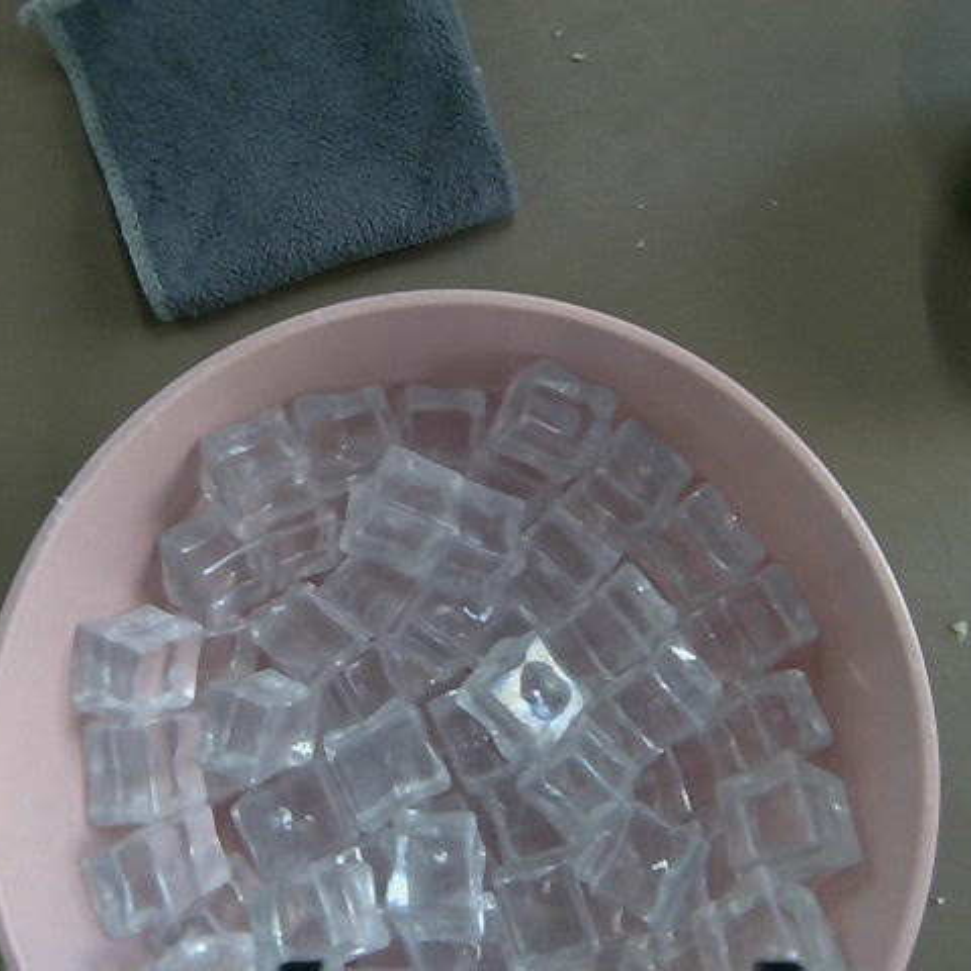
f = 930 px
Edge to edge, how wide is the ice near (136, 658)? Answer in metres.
0.029 m.
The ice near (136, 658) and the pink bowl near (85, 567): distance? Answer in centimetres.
2.5 cm.
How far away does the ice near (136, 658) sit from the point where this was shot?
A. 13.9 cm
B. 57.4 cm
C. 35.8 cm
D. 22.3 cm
D
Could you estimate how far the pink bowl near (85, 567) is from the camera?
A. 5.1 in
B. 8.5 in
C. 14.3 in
B
